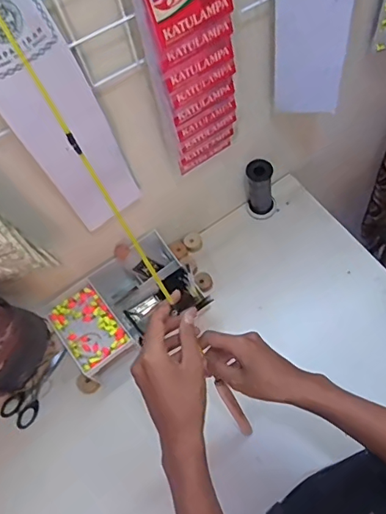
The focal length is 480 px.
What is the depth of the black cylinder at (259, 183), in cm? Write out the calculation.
Edges: (259, 158), (259, 215)
Real span ≈ 11.0 cm
Apparent span = 215 - 158 = 57 px
Depth = focal length · real span / apparent span = 480 · 11.0 / 57 = 92.6 cm
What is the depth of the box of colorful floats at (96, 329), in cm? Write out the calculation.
Edges: (62, 299), (110, 362)
Real span ≈ 13.3 cm
Apparent span = √((110 - 62)² + (362 - 299)²) = 79 px
Depth = focal length · real span / apparent span = 480 · 13.3 / 79 = 80.8 cm
